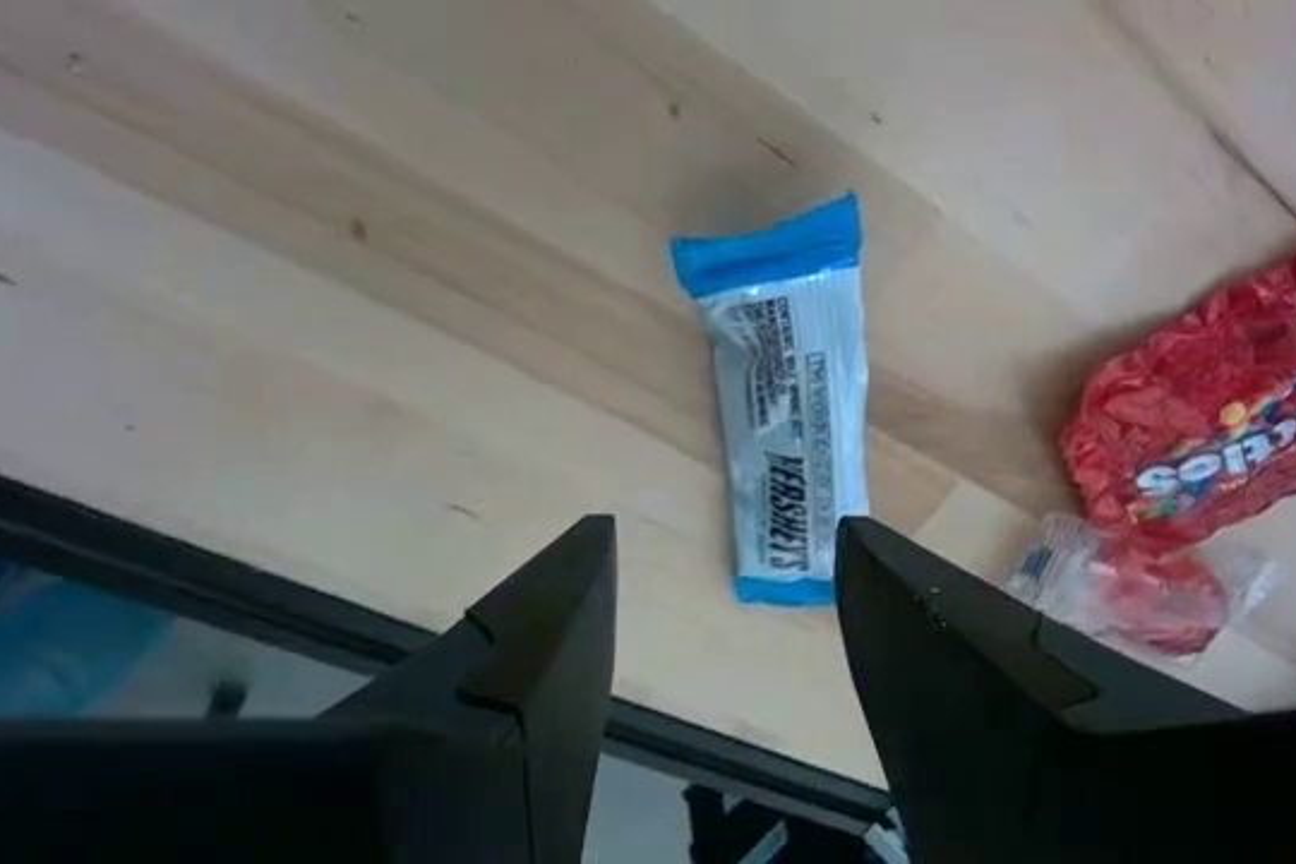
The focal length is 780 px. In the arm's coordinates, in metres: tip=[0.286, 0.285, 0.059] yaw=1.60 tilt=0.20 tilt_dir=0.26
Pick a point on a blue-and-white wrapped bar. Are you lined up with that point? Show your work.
Blue-and-white wrapped bar: pixel (783, 411)
Where the gripper would land: (715, 382)
Gap right in the picture ≈ 0.012 m
Gap up in the picture ≈ -0.003 m
Picture right, in the arm's axes = (cos(yaw), sin(yaw)) = (cos(1.60), sin(1.60)) = (-0.029, 1.000)
Picture up, in the arm's axes = (-sin(yaw), cos(yaw)) = (-1.000, -0.029)
Move = gap right * picture right + gap up * picture up = 0.012 * (-0.029, 1.000) + (-0.003) * (-1.000, -0.029) = (0.003, 0.012) m
New position = tip + move = (0.286, 0.285) + (0.003, 0.012) = (0.289, 0.297) m
Distance to move = sqrt(0.003^2 + 0.012^2) = 0.012 m
Lined up (within 0.02 m)? 0.012 < 0.02, so yes
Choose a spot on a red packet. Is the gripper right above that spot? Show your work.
Red packet: pixel (1254, 394)
Where the gripper would land: (715, 382)
Gap right in the picture ≈ 0.116 m
Gap up in the picture ≈ -0.007 m
Picture right, in the arm's axes = (cos(yaw), sin(yaw)) = (cos(1.60), sin(1.60)) = (-0.029, 1.000)
Picture up, in the arm's axes = (-sin(yaw), cos(yaw)) = (-1.000, -0.029)
Move = gap right * picture right + gap up * picture up = 0.116 * (-0.029, 1.000) + (-0.007) * (-1.000, -0.029) = (0.004, 0.116) m
New position = tip + move = (0.286, 0.285) + (0.004, 0.116) = (0.290, 0.401) m
Distance to move = sqrt(0.004^2 + 0.116^2) = 0.116 m
Lined up (within 0.02 m)? 0.116 >= 0.02, so no
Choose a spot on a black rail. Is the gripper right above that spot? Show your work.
Black rail: pixel (195, 577)
Where the gripper would land: (715, 382)
Gap right in the picture ≈ -0.112 m
Gap up in the picture ≈ -0.044 m
Picture right, in the arm's axes = (cos(yaw), sin(yaw)) = (cos(1.60), sin(1.60)) = (-0.029, 1.000)
Picture up, in the arm's axes = (-sin(yaw), cos(yaw)) = (-1.000, -0.029)
Move = gap right * picture right + gap up * picture up = -0.112 * (-0.029, 1.000) + (-0.044) * (-1.000, -0.029) = (0.047, -0.111) m
New position = tip + move = (0.286, 0.285) + (0.047, -0.111) = (0.333, 0.174) m
Distance to move = sqrt(0.047^2 + (-0.111)^2) = 0.121 m
Lined up (within 0.02 m)? 0.121 >= 0.02, so no
